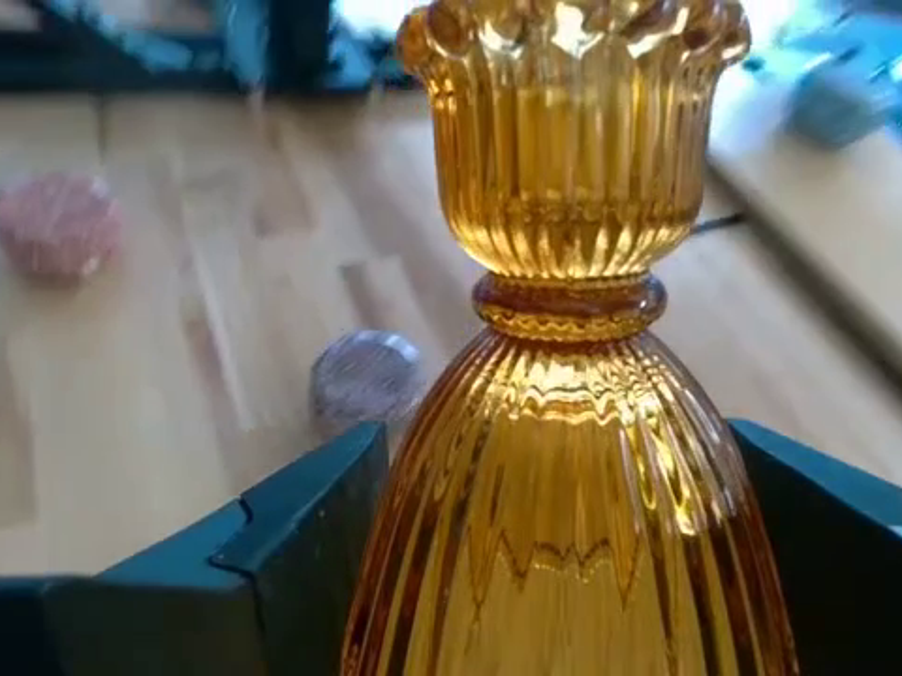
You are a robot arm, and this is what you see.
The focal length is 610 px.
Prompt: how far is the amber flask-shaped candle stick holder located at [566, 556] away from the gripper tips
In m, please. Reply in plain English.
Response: The distance from the fingertips to the amber flask-shaped candle stick holder located at [566, 556] is 0.039m.

